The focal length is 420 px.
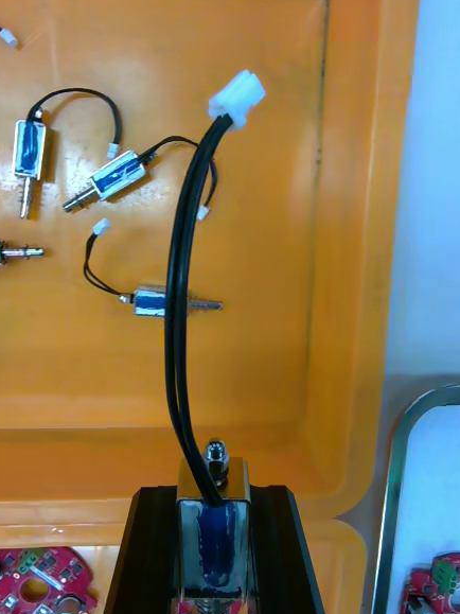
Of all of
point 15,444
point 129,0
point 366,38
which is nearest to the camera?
point 366,38

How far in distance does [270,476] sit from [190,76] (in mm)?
232

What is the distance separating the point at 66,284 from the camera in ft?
0.83

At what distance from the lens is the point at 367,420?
21.7 cm

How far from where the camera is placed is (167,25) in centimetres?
22.7

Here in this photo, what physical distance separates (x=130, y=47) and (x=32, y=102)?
2.52 inches

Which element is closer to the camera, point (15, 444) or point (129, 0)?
point (129, 0)

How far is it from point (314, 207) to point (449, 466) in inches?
8.27

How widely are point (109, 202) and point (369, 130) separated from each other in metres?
0.15

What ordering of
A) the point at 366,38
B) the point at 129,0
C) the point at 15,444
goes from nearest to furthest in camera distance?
1. the point at 366,38
2. the point at 129,0
3. the point at 15,444

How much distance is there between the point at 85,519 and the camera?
219 mm

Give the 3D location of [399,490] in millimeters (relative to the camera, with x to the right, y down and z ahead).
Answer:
(118, 129, 295)

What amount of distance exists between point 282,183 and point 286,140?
0.03m

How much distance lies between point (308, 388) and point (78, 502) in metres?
0.15

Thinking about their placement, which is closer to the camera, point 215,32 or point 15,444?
point 215,32

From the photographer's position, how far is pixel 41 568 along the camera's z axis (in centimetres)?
29.1

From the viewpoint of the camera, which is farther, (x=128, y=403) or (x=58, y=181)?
(x=128, y=403)

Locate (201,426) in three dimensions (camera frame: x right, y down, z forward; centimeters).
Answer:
(-1.9, 8.1, 28.2)

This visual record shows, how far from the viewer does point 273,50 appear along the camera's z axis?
0.769 ft

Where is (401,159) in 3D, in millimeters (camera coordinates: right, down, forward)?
(77, -66, 188)

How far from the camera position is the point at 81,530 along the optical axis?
0.22 m

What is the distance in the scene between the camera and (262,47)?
0.23 meters

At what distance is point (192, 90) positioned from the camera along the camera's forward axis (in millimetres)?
236
